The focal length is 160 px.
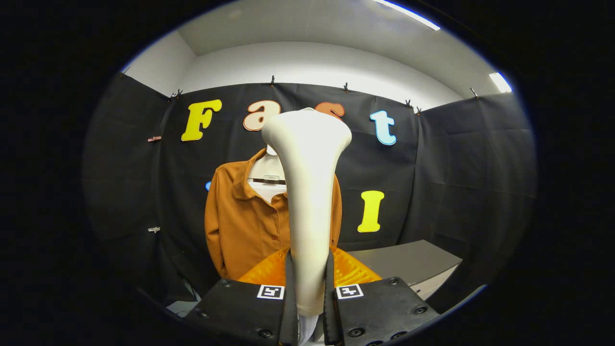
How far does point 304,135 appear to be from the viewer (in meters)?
0.115

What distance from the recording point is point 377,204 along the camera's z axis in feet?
3.060

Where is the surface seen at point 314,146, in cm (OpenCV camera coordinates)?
(0.2, -2.8, 11.4)

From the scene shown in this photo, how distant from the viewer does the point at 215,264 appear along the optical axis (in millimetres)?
406

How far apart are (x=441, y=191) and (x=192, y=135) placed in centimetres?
165.3

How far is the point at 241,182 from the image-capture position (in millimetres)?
408

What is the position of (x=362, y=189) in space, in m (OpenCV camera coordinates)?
(0.306, 0.067, 0.915)

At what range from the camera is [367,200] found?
92.2 centimetres

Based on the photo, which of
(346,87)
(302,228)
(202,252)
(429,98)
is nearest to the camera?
(302,228)

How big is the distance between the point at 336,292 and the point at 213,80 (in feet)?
4.664

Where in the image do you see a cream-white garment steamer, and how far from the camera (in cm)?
(309,192), 11.0 cm

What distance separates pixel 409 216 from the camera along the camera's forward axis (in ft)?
3.162

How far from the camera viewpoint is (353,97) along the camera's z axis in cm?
89.8

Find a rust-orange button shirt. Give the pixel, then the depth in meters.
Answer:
[239, 221], 0.422 meters

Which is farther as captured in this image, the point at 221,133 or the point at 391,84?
the point at 391,84

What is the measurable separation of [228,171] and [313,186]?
418mm

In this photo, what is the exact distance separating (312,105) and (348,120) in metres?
0.247

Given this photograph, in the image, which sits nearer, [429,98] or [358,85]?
[358,85]

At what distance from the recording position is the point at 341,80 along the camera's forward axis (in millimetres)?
910
